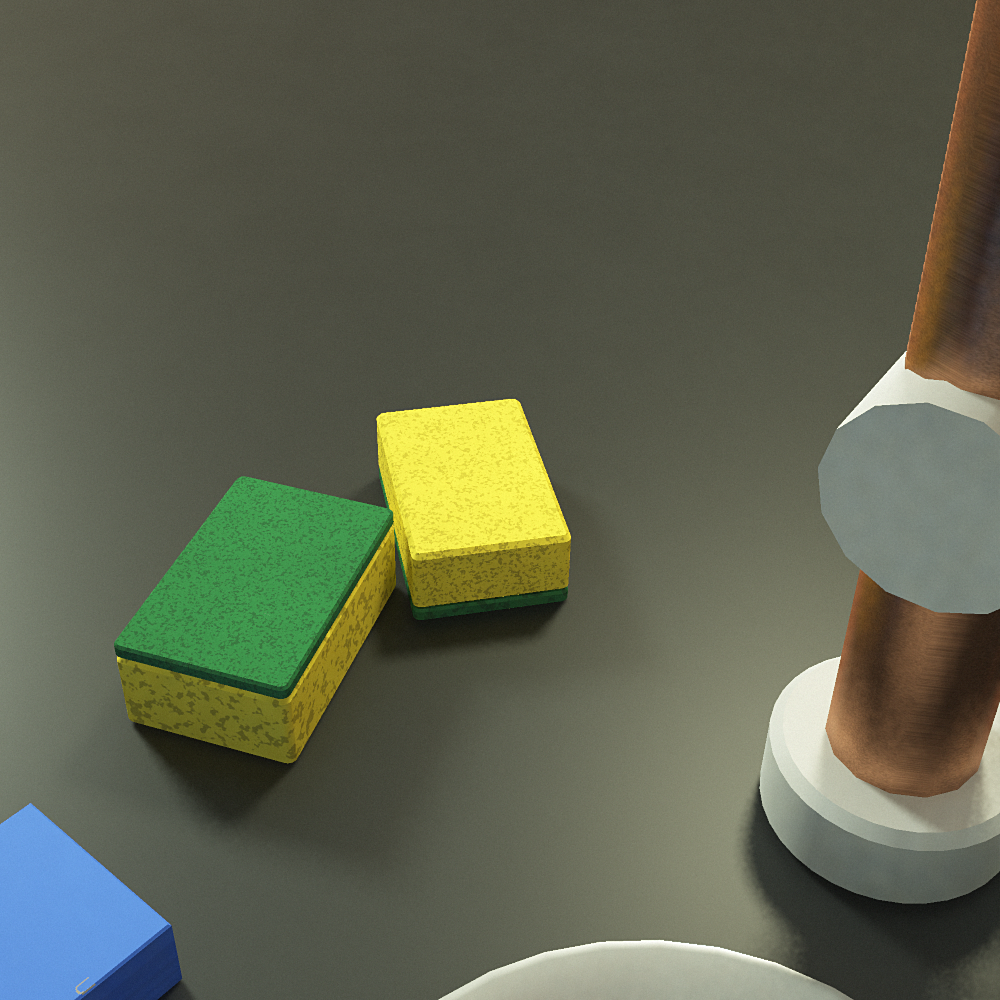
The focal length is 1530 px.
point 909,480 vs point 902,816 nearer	point 909,480
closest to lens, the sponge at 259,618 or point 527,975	point 527,975
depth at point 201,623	21.3 inches
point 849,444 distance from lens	16.3 inches
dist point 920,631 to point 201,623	9.7 inches
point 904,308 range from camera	30.9 inches
